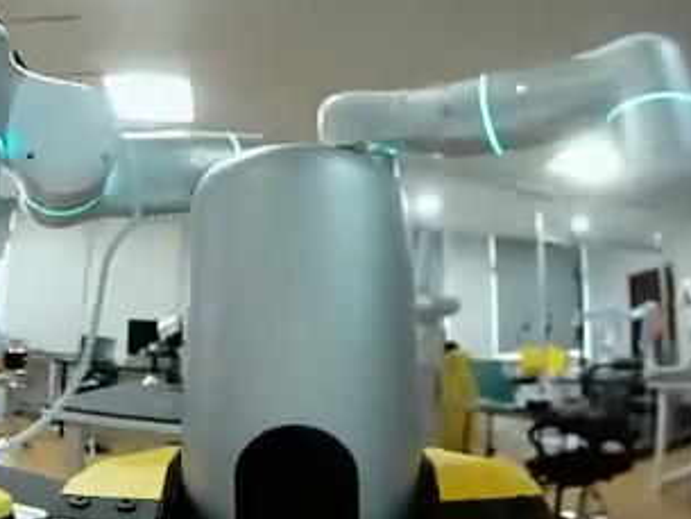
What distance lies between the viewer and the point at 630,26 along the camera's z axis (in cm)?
213.2

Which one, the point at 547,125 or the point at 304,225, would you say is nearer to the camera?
the point at 304,225

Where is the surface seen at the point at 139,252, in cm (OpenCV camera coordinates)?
(-209.1, -6.2, 456.8)

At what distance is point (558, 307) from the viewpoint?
4643 millimetres

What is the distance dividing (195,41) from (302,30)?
625 mm

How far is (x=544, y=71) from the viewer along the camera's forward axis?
49.3 cm

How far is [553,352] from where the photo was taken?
14.465ft

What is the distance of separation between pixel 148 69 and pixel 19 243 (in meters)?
3.064

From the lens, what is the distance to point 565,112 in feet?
1.590

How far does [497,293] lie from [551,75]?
5.265m

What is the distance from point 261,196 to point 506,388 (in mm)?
2320

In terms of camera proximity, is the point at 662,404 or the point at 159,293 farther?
the point at 159,293

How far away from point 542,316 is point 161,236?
13.045ft

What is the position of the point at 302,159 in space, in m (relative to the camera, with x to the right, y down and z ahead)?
(-0.008, -0.019, 0.089)

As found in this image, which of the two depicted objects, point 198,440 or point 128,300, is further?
point 128,300

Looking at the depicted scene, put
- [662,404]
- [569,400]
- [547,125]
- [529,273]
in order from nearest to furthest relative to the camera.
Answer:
1. [547,125]
2. [569,400]
3. [662,404]
4. [529,273]

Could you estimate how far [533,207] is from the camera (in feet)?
16.063

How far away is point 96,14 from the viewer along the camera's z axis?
2102mm

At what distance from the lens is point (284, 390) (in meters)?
0.078

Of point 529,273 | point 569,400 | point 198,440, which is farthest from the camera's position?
point 529,273

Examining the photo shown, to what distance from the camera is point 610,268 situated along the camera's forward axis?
15.942 feet

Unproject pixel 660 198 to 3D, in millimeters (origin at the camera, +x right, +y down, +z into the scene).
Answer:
(343, -63, 437)

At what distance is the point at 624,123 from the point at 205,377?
511 mm
